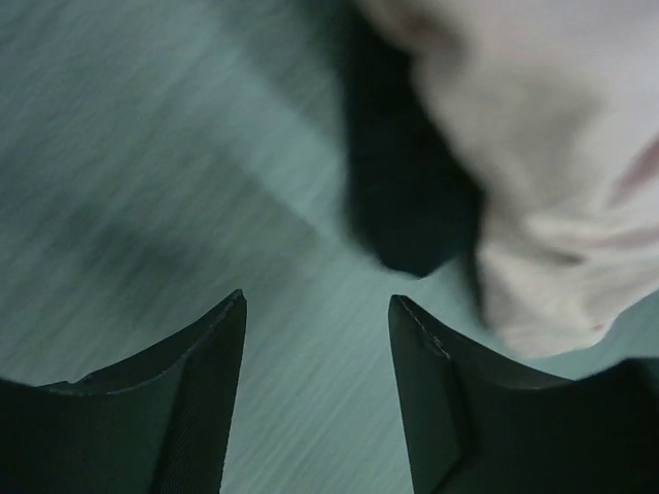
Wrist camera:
Tell me whether the point at (88, 205) is closer to the camera than the point at (543, 287). Return a boolean. -> True
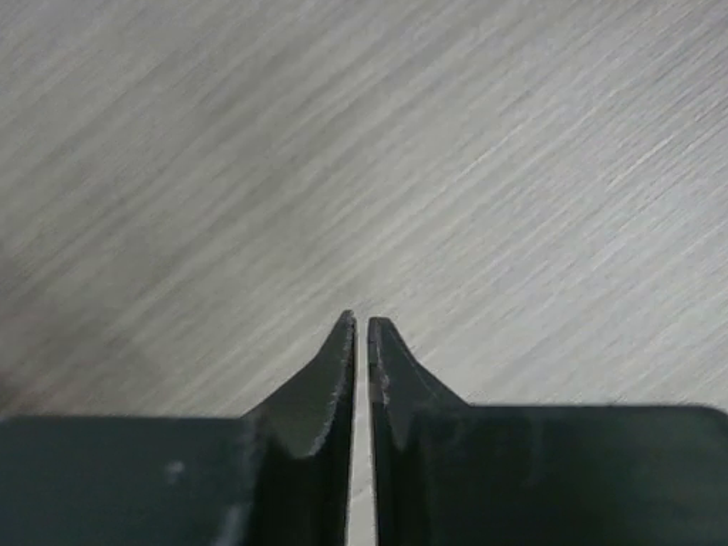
Tell me whether the point at (448, 459) is closer to the camera than the point at (434, 268). Return a boolean. -> True
